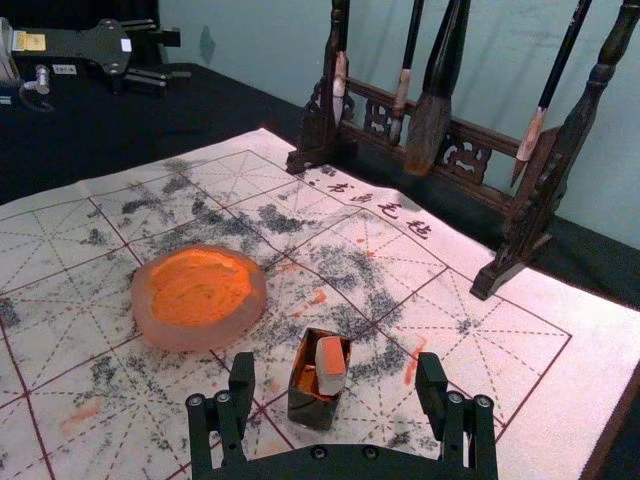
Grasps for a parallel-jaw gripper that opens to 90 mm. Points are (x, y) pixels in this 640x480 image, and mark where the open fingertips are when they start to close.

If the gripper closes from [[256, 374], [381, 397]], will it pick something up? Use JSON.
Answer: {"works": true}

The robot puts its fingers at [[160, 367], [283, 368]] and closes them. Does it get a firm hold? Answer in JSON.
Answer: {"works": false, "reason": "misses"}

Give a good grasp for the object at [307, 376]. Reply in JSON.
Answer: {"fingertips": [[274, 362], [368, 379]]}

